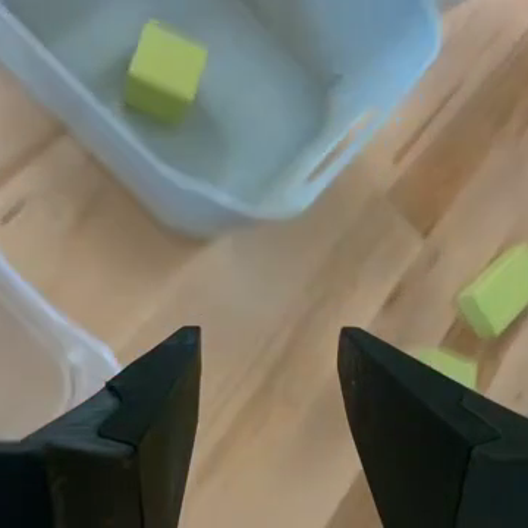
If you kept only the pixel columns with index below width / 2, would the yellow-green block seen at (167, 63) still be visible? Yes.
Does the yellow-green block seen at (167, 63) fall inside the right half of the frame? No.
